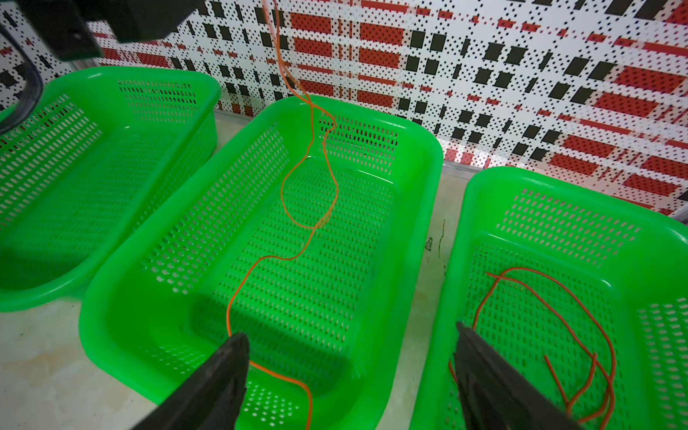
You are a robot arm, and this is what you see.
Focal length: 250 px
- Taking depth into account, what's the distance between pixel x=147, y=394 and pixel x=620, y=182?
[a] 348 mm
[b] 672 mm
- [b]
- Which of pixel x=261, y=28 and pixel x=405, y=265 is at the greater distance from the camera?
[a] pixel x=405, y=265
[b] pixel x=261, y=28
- [b]
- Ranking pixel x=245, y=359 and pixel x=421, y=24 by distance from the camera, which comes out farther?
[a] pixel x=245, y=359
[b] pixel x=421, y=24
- [b]
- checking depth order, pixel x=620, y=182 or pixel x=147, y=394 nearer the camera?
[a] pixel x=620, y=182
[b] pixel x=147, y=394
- [b]
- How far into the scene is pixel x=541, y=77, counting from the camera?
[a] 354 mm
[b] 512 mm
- [a]
